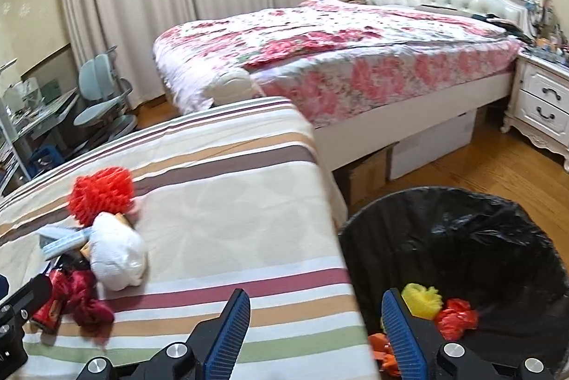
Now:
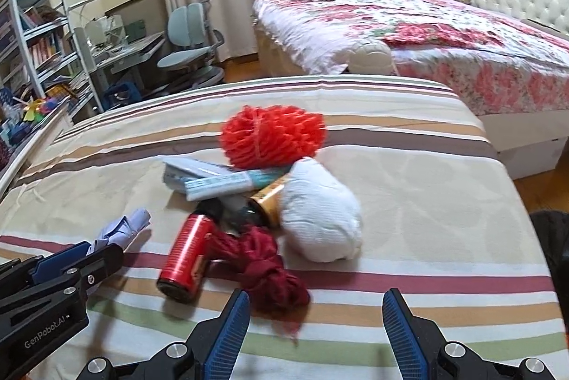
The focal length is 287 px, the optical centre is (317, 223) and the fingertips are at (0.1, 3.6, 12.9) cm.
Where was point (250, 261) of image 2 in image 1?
[72, 297]
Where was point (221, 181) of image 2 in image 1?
[64, 241]
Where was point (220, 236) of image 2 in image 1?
[61, 282]
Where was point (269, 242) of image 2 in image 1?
[82, 282]
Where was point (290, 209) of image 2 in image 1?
[91, 255]
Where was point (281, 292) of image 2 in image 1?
[84, 316]
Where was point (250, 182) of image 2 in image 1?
[83, 238]
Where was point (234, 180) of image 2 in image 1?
[72, 239]
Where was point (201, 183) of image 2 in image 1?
[52, 245]
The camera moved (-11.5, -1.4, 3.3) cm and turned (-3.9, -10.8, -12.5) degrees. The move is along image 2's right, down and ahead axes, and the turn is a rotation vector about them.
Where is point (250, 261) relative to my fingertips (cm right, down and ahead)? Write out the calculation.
Match in image 1: (72, 297)
Lens distortion: too large to triangulate
Estimated depth ≈ 14.1 cm
Right of the camera = (x - centre x) * depth / focal length = (250 - 317) * 14.1 / 287 = -3.3 cm
Down from the camera = (y - centre y) * depth / focal length = (261 - 223) * 14.1 / 287 = 1.9 cm
Offset = (right, down, depth) - fingertips = (-3.3, 1.9, 14.1) - (0.1, 3.6, 12.9) = (-3.4, -1.7, 1.2) cm
Would closing now pinch that exact spot? no
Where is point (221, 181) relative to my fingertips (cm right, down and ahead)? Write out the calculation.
Match in image 1: (64, 241)
Lens distortion: too large to triangulate
Estimated depth ≈ 17.8 cm
Right of the camera ≈ -6.2 cm
Down from the camera ≈ -2.8 cm
Offset = (right, down, depth) - fingertips = (-6.2, -2.8, 17.8) - (0.1, 3.6, 12.9) = (-6.3, -6.4, 4.9) cm
Would closing now pinch that exact spot? no
